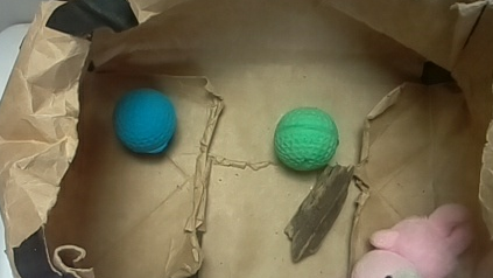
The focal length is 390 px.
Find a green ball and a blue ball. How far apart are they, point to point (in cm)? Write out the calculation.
Green ball: pixel (304, 138), depth ~ 23.5 cm
Blue ball: pixel (145, 120), depth ~ 24.3 cm
Difference in the image plane ~ 9.9 cm
Depth difference = 24.3 - 23.5 = 0.8 cm
Total distance = sqrt(difference in the image plane**2 + depth difference**2) = sqrt(9.9**2 + 0.8**2) = 9.9 cm
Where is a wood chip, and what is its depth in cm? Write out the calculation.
Position in the image: (319, 210)
Edge pixels: (291, 254), (347, 166)
Span in the image = sqrt((347 - 291)**2 + (254 - 166)**2) = 104 px
Physical span ~ 6.9 cm
Distance from the camera = focal length * physical span / span in the image = 390 * 6.9 / 104 = 25.9 cm
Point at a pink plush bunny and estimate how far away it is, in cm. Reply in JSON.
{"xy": [403, 266], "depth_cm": 22.1}
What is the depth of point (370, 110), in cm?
26.5
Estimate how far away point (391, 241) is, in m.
0.232
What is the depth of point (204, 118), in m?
0.273
